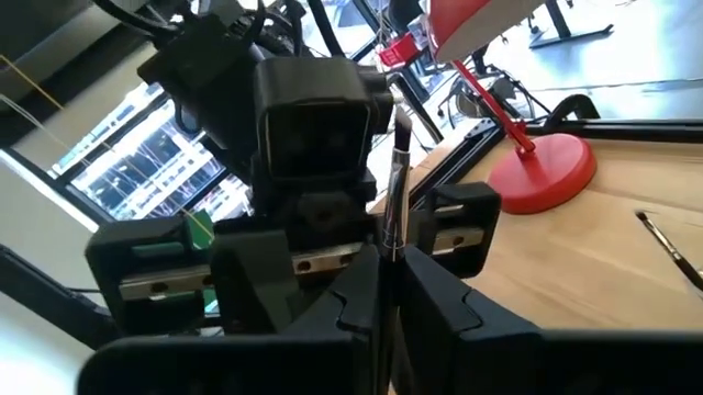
| TCP to the loose brush at pixel [670, 247] along tool axis | 7.9 inches |
| fingertips → the silver ferrule at pixel [392, 214] | 0.7 inches |
| sideways offset of the loose brush at pixel [670, 247] from fingertips | 11.2 inches to the right |
